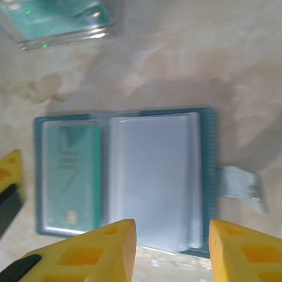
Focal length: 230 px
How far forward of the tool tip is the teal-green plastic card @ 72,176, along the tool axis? 9 cm
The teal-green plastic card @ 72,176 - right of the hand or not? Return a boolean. False
